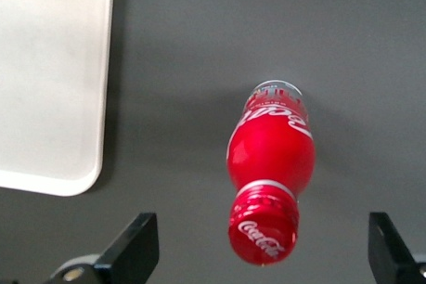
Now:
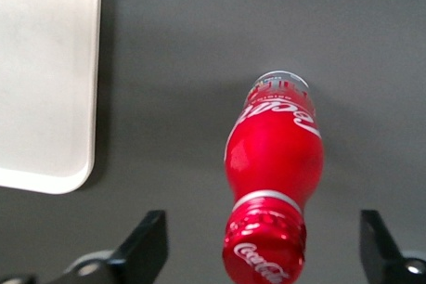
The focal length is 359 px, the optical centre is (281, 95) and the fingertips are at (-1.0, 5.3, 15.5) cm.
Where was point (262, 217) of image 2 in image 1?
[261, 200]
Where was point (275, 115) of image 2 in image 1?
[271, 118]
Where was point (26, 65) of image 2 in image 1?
[40, 75]
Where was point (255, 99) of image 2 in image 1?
[253, 105]
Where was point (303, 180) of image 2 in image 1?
[296, 173]
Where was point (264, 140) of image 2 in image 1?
[262, 139]
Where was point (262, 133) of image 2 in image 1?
[260, 133]
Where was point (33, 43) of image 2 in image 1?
[48, 55]
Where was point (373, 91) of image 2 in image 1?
[362, 99]
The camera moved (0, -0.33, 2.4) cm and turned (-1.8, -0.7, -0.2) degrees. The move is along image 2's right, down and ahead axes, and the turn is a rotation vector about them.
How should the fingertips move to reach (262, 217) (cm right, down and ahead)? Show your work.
Match in image 1: (261, 200)
Lens distortion: small
Without the rotation = (261, 200) rotated by (1.8, 0.7, 0.2) degrees = (265, 188)
Shift in y = 188 - 217 = -29 px
Pixels from centre = 188 - 95 = 93 px
Depth = (focal length * move down - pixels from centre * move ahead) / shift = (359 * (-0.33) - 93 * 2.4) / (-29) = (-118.47 - 223.2) / (-29) = -341.67 / (-29) = 11.8 cm
Right of the camera = (x - centre x) * depth / focal length = (262 - 281) * 11.8 / 359 = -0.6 cm
Down from the camera = (y - centre y) * depth / focal length = (217 - 95) * 11.8 / 359 = 4.0 cm
Offset = (right, down, depth) - fingertips = (-0.6, 4.0, 11.8) - (-1.0, 5.3, 15.5) = (0.4, -1.3, -3.7) cm
Between the fingers? maybe
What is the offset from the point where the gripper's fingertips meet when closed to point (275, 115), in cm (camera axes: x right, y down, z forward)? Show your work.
Match in image 1: (271, 118)
Lens distortion: small
Without the rotation = (271, 118) rotated by (1.8, 0.7, 0.2) degrees = (275, 107)
Shift in y = 107 - 115 = -8 px, too small to triangulate
Depth by eye ≈ 18.1 cm
Right of the camera = (x - centre x) * depth / focal length = (275 - 281) * 18.1 / 359 = -0.3 cm
Down from the camera = (y - centre y) * depth / focal length = (115 - 95) * 18.1 / 359 = 1.0 cm
Offset = (right, down, depth) - fingertips = (-0.3, 1.0, 18.1) - (-1.0, 5.3, 15.5) = (0.7, -4.3, 2.6) cm
Between the fingers? no
